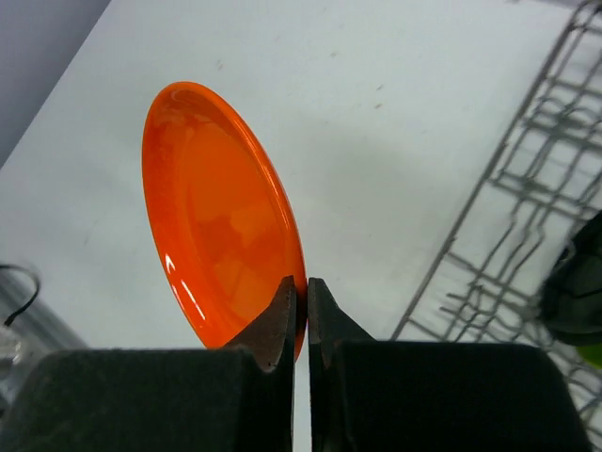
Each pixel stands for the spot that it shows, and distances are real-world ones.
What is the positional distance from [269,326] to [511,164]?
16.36 inches

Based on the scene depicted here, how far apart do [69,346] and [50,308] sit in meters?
0.071

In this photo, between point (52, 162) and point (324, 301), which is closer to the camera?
point (324, 301)

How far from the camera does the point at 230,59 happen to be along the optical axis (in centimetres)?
56.4

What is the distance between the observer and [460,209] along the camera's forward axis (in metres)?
0.422

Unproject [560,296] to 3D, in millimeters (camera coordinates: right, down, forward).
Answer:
(258, 68, 371)

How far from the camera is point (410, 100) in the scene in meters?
0.468

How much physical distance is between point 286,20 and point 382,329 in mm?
461

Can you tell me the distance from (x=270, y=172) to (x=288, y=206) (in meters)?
0.013

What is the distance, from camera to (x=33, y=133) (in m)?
0.654

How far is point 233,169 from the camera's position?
0.190 m

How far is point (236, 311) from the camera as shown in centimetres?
21.4

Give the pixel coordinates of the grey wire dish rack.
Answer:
[513, 202]

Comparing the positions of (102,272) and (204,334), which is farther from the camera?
(102,272)

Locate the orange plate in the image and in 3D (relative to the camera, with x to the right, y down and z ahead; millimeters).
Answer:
[221,217], at (-48, -7, 210)

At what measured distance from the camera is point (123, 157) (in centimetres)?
58.1

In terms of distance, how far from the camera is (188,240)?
0.755 ft

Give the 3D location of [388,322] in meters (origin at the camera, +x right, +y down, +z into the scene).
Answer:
(0.093, 0.106, 0.416)
